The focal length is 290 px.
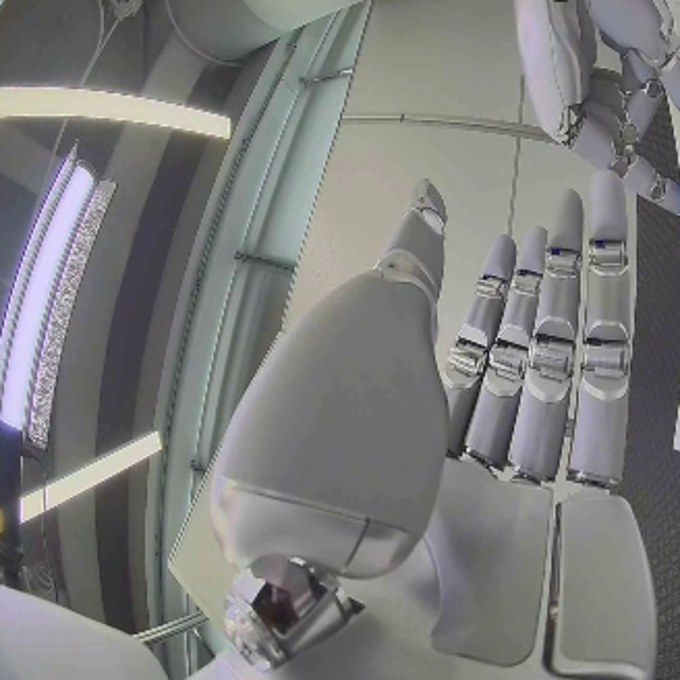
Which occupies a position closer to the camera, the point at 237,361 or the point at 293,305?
the point at 293,305

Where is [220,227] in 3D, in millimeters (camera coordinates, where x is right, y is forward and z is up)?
(-840, 1816, 589)

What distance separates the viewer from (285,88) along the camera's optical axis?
1.878m

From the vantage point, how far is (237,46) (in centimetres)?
158.7

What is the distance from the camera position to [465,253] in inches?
34.90

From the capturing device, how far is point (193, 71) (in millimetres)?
1696

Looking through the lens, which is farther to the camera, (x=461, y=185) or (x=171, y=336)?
(x=171, y=336)

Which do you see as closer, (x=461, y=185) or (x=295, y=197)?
(x=461, y=185)

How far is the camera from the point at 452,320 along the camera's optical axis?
90.1cm

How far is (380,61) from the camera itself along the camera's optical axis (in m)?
1.141

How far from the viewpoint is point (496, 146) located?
0.826 meters

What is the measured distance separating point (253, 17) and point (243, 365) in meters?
1.854

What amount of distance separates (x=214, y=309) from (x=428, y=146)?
1.622m

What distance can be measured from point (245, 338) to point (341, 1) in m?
1.837

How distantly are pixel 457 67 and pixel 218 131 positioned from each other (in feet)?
4.340

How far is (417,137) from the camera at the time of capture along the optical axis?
1011mm

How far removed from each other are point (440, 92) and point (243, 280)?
1608 millimetres

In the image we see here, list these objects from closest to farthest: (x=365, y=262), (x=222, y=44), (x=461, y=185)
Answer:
(x=461, y=185) < (x=365, y=262) < (x=222, y=44)

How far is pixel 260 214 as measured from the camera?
198.3 cm

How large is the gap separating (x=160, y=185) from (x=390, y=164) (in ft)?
5.634

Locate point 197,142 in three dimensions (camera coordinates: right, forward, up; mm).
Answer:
(-1129, 1809, 1127)

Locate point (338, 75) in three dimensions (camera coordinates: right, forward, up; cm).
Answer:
(-8.3, 172.3, 155.2)

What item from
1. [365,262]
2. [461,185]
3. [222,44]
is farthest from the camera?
[222,44]
